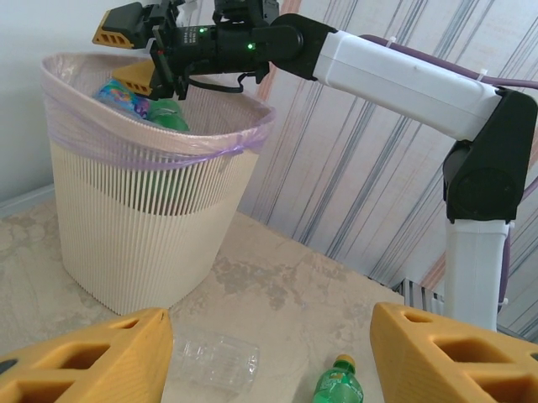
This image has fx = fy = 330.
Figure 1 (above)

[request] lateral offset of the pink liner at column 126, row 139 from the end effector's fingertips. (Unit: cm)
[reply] left: 13.4 centimeters
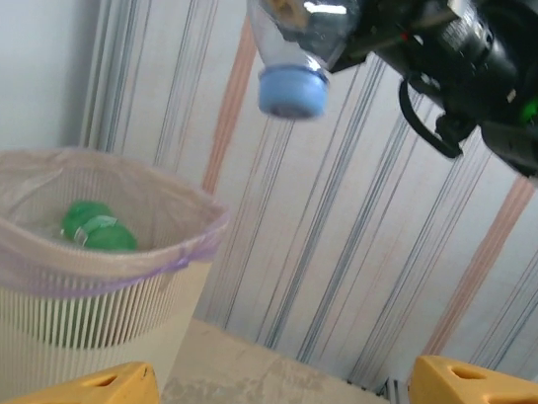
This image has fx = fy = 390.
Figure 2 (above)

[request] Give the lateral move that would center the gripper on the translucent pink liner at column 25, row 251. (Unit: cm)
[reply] left: 19.7 centimeters
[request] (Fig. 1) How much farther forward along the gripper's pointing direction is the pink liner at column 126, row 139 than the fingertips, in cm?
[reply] 23.1 centimeters
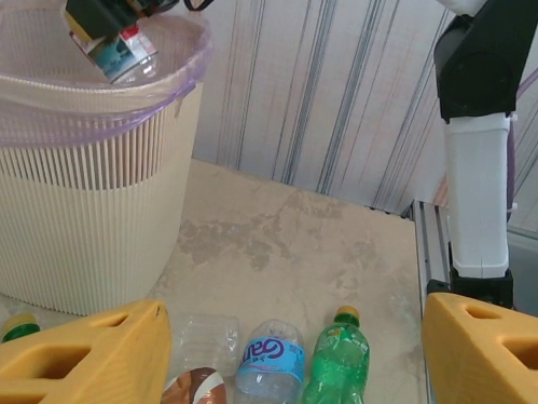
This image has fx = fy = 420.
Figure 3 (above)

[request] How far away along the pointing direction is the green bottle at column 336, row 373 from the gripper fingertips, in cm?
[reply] 22.4 centimeters
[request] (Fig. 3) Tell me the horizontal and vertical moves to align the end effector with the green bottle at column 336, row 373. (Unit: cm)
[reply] right: 4.7 centimeters, then down: 31.7 centimeters
